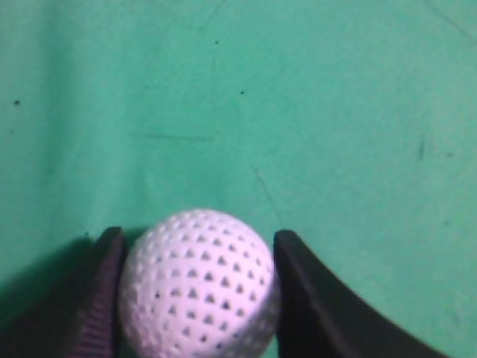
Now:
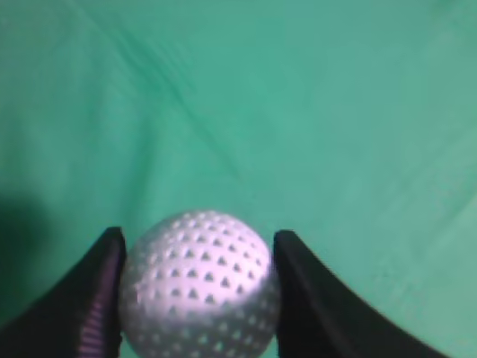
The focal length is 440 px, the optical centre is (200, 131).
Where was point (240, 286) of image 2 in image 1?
moved
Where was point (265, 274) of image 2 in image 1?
moved
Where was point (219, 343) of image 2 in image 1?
moved
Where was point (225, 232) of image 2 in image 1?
moved
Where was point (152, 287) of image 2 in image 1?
moved
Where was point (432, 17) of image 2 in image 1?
out of view
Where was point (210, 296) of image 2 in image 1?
moved
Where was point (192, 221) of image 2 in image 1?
moved
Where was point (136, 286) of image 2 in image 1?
moved
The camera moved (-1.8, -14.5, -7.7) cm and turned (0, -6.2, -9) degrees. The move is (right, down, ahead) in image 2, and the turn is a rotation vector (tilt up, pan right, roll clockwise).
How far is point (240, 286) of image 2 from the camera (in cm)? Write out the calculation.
In image 1: it moved, so can't triangulate
Depth by eye ≈ 9.3 cm
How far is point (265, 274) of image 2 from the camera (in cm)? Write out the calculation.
In image 1: it moved, so can't triangulate
Depth by eye ≈ 9.9 cm
